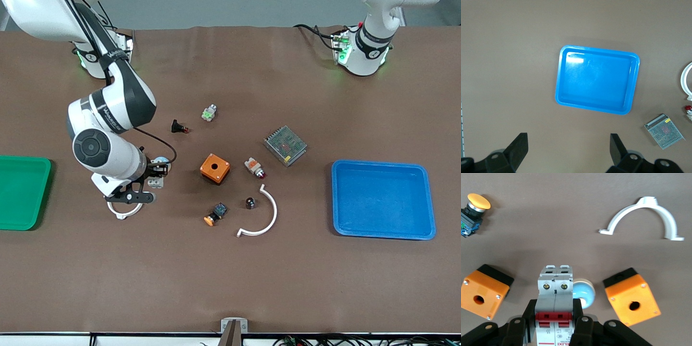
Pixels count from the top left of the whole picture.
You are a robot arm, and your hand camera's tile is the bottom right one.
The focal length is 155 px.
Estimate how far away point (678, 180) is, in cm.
26.8
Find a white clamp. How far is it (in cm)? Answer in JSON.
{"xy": [647, 201], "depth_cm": 26.9}
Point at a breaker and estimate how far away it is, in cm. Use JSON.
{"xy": [556, 312], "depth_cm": 13.5}
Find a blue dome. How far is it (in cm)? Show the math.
Location: (584, 292)
Opposite edges: (584, 279), (584, 308)
Apparent span = 308 - 279 = 29 px
Actual span ≈ 6.0 cm
Distance from the camera = focal length · actual span / apparent span = 155 · 6.0 / 29 = 32.1 cm
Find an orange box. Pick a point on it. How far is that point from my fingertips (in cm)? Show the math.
Where the fingertips would meet: pixel (554, 307), depth ≈ 16.4 cm
Orange box: pixel (484, 291), depth ≈ 28.8 cm
Ahead = object depth - fingertip depth = 28.8 - 16.4 = 12.4 cm
Right of the fingertips ≈ -14.1 cm
Down from the fingertips ≈ 1.7 cm
Distance = √(ahead² + right² + down²) = √(12.4² + (-14.1)² + 1.7²) = 18.9 cm
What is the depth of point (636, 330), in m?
0.383
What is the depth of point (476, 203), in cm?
27.0
